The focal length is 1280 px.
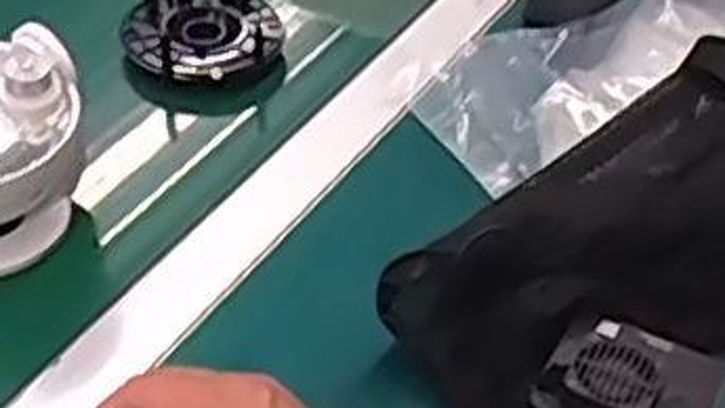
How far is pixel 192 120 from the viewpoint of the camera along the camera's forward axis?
0.786m

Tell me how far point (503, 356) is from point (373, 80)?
0.249 meters

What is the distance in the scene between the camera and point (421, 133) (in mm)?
748

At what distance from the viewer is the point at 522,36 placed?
797 mm

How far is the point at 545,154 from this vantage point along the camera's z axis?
729 millimetres

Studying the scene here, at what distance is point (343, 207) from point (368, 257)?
0.032 meters

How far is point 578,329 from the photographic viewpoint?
611 millimetres

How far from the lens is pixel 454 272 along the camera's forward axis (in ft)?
1.985

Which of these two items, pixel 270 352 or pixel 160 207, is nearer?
pixel 270 352

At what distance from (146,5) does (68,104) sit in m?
0.167

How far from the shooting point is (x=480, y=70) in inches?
30.01

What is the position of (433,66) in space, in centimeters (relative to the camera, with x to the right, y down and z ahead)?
(4.3, -8.3, 78.3)

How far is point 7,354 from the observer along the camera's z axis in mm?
716

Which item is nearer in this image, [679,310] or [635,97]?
[679,310]

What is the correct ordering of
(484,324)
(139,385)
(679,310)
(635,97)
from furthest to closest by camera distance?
(635,97) → (679,310) → (484,324) → (139,385)

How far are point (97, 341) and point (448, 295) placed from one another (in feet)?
0.769

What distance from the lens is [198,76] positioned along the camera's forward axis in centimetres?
77.2

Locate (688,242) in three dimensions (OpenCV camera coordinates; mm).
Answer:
(170, 20, 670)

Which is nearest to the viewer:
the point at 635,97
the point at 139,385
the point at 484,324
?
the point at 139,385

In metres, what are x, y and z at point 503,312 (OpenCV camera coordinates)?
(0.067, 0.051, 0.609)

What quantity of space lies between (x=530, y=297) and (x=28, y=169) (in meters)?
0.248

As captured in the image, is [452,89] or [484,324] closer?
[484,324]

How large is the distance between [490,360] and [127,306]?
24.1 cm
